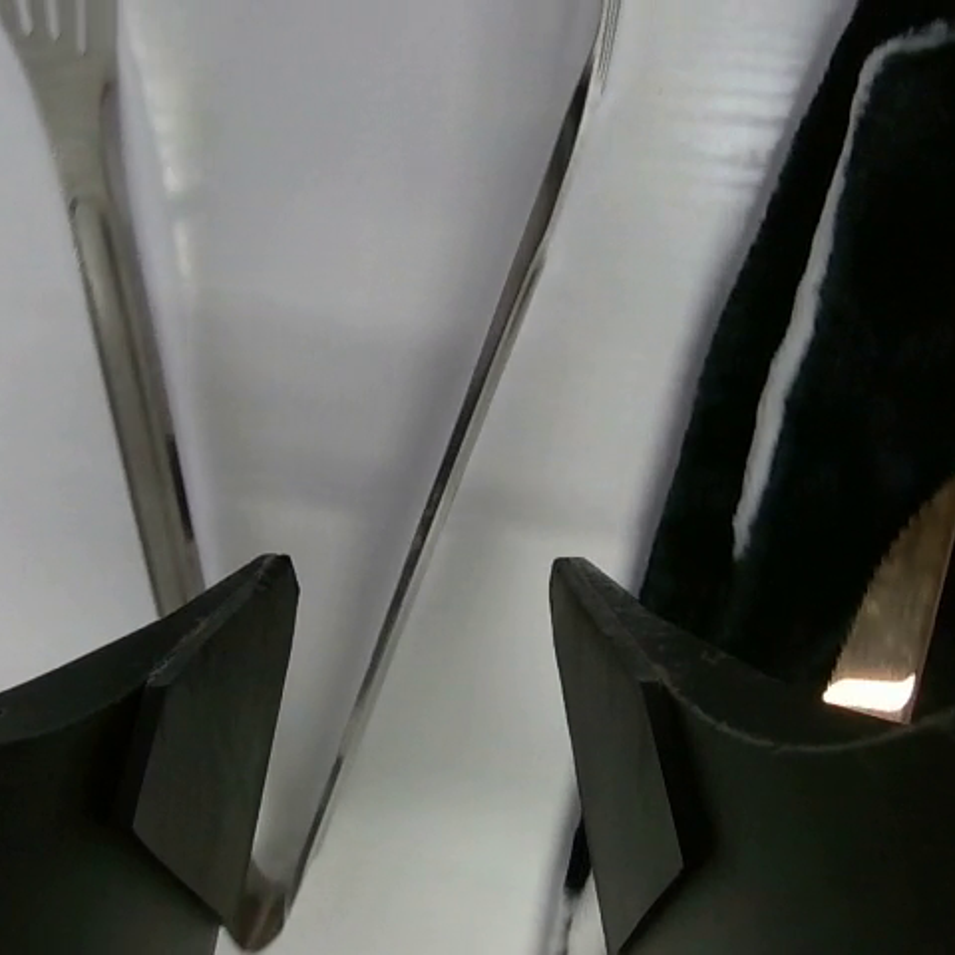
Does the direction the gripper faces take it within 50 millimetres of the copper-coloured knife at <898, 599>? (yes/no) no
